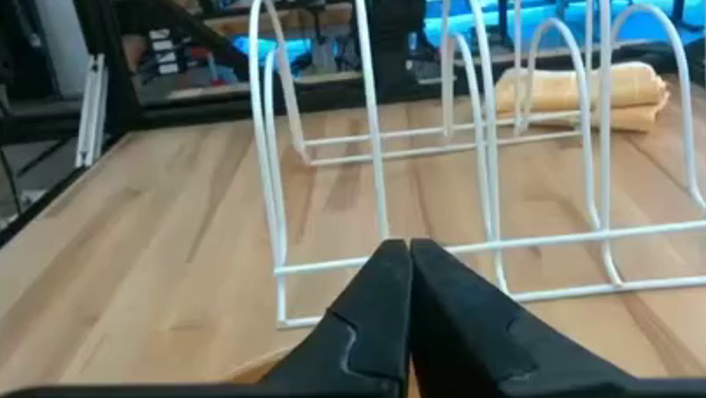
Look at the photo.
The distance from the camera to point 370,362 is 63 mm.
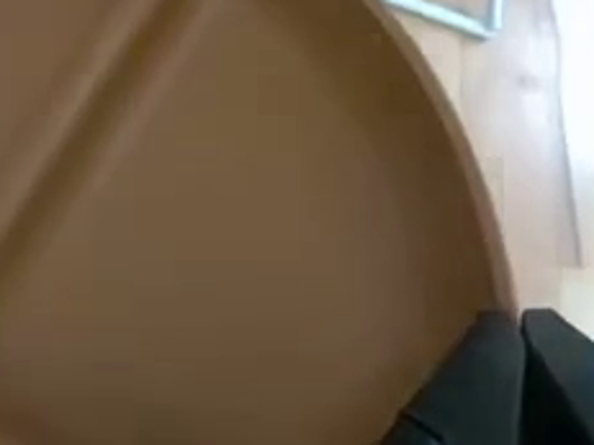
The distance from the camera to point 561,327 is 94 mm.
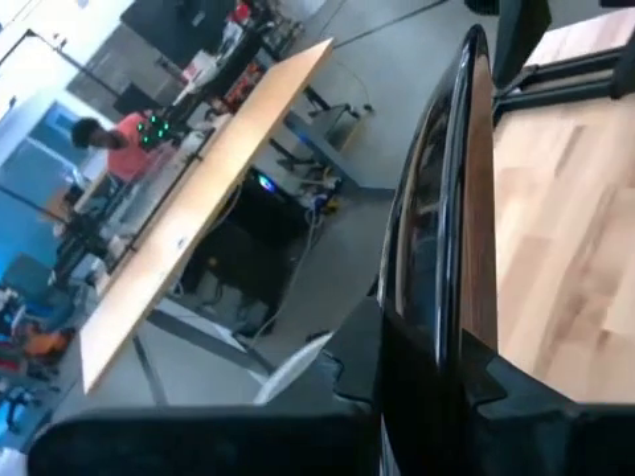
The distance from the camera to point 289,107 is 1941 mm.
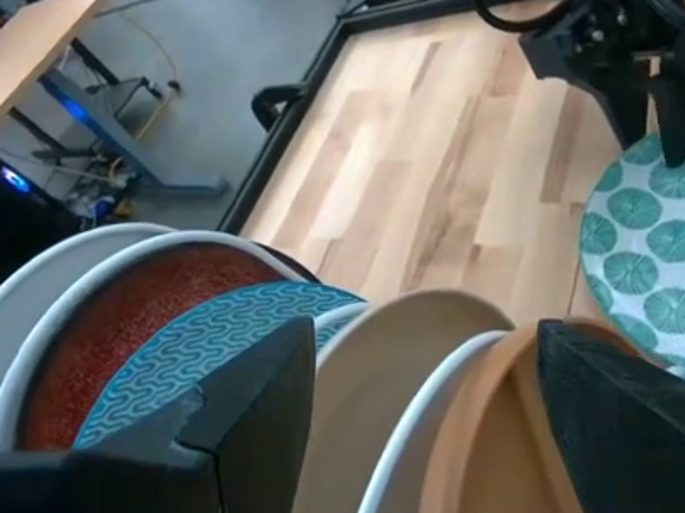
The distance from the camera to point 206,102 is 2833 mm.
